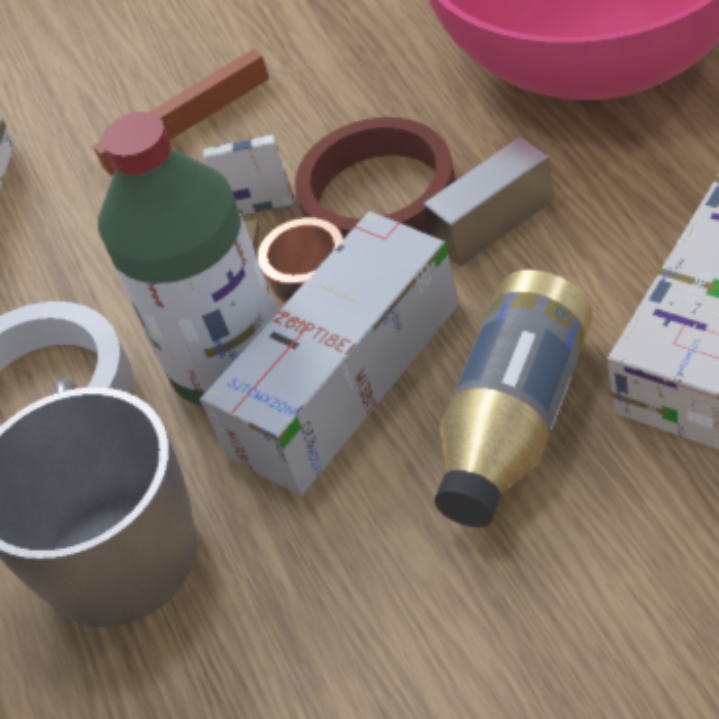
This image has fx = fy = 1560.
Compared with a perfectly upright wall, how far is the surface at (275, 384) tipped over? around 90°
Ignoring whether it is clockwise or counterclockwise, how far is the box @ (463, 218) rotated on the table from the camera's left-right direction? around 37°
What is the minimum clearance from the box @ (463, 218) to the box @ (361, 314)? around 2.3 centimetres
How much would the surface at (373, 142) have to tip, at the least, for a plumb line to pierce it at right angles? around 90°
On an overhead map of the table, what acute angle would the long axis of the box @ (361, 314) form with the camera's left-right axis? around 53°
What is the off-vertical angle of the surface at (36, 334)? around 0°
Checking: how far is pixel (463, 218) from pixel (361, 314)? around 9.7 centimetres
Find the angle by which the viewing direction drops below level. around 49°
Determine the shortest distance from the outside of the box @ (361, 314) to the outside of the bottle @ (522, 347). around 3.2 centimetres
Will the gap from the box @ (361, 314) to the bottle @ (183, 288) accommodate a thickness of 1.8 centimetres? nope
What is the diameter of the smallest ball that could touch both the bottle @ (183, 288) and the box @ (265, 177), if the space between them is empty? around 7.6 centimetres
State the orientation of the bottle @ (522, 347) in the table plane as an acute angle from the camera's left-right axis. around 68°
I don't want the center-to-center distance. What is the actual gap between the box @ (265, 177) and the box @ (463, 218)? around 9.8 centimetres
